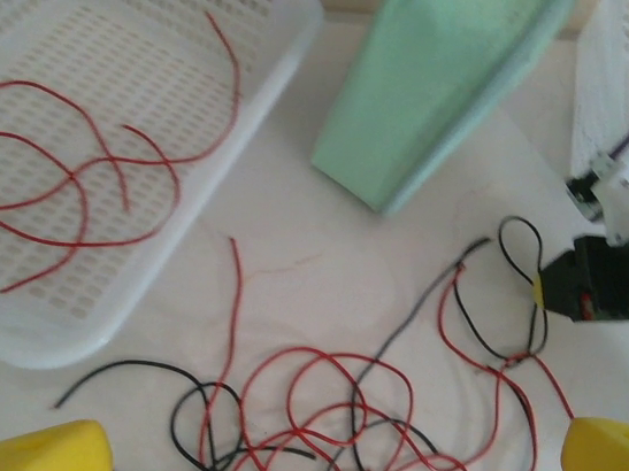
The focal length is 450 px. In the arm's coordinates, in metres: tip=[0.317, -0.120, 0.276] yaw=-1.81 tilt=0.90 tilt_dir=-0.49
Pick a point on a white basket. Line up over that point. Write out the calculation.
White basket: at (144, 63)
Where the gripper would land: (226, 464)
Error right in the image ~ -0.104 m
Error up in the image ~ 0.339 m
Image right, in the arm's axes = (cos(yaw), sin(yaw)) = (cos(-1.81), sin(-1.81)) = (-0.237, -0.972)
Image up, in the arm's axes = (-sin(yaw), cos(yaw)) = (0.972, -0.237)
Move = error right * image right + error up * image up = -0.104 * (-0.237, -0.972) + 0.339 * (0.972, -0.237) = (0.354, 0.021) m
Goal = tip + move = (0.317, -0.120) + (0.354, 0.021) = (0.671, -0.099) m
Distance to move = sqrt(0.354**2 + 0.021**2) = 0.355 m
Lined up to begin with (within 0.02 m)? 0.355 >= 0.02, so no
